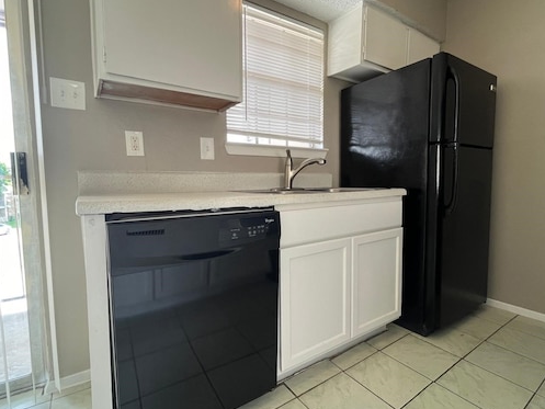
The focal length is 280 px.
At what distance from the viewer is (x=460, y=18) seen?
2302mm

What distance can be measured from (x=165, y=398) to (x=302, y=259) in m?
0.71

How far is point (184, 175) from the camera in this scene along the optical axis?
5.06 feet

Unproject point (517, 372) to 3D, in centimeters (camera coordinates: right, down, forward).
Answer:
(124, 85, 142)

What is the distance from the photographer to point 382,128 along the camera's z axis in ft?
6.17

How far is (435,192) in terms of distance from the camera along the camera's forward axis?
162cm

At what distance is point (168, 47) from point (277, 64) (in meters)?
0.91

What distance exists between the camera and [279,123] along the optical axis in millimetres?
1947

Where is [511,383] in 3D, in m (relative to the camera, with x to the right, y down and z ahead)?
(1.14, 0.85, 1.34)

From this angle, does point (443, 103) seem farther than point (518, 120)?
No

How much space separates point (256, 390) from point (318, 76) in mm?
1994

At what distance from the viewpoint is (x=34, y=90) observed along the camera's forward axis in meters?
1.21

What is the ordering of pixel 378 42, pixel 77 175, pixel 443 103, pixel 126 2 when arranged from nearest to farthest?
1. pixel 126 2
2. pixel 77 175
3. pixel 443 103
4. pixel 378 42

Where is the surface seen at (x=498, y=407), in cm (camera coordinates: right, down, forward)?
(96, 86, 119)

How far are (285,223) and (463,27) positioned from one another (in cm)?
240

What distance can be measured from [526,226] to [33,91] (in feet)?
9.81

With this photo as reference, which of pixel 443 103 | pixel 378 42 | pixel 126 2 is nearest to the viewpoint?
pixel 126 2

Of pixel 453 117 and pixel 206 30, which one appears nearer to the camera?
pixel 206 30

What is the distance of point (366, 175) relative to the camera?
6.57ft

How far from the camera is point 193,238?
94cm

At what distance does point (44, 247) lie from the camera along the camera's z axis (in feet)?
4.22

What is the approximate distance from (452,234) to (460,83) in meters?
0.88

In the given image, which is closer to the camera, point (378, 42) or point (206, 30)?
point (206, 30)
